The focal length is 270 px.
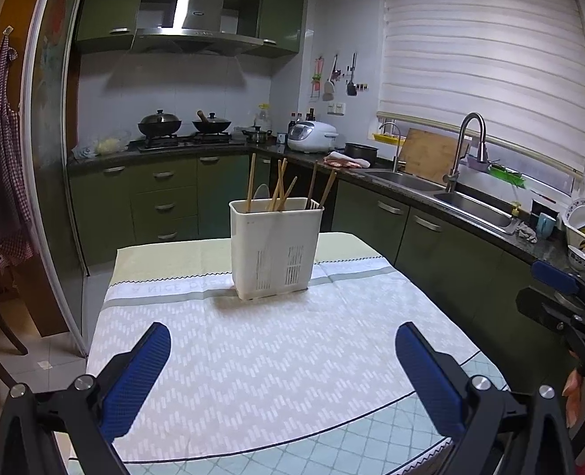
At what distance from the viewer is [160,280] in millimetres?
465

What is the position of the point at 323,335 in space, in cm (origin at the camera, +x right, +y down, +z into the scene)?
(4.7, 14.7, 38.9)

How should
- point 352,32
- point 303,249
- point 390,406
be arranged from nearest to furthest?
point 390,406 → point 303,249 → point 352,32

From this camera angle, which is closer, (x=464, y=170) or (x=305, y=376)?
(x=305, y=376)

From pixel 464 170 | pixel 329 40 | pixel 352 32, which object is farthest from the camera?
pixel 329 40

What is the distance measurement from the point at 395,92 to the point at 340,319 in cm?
165.4

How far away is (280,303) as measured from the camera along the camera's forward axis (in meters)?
0.449

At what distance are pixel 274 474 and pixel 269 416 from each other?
74 millimetres

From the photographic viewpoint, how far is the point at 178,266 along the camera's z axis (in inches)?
20.39

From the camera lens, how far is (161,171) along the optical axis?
1.563 meters

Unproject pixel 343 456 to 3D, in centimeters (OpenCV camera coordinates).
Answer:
(5.6, 22.8, 21.5)

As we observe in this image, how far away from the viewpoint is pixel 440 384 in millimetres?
69

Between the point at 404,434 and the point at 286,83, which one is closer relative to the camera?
the point at 404,434

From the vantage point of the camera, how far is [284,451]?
218mm

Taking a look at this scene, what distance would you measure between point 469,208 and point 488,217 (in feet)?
0.413

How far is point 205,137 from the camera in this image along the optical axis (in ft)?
6.054

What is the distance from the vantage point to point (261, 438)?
0.230 meters

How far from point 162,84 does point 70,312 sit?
178.9cm

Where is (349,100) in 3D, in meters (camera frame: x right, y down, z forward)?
(0.420, -0.995, 1.769)

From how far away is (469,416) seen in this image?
2.09 inches

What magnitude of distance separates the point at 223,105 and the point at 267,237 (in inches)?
84.72

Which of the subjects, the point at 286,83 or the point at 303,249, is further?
the point at 286,83

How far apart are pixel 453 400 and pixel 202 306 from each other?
41.2 cm
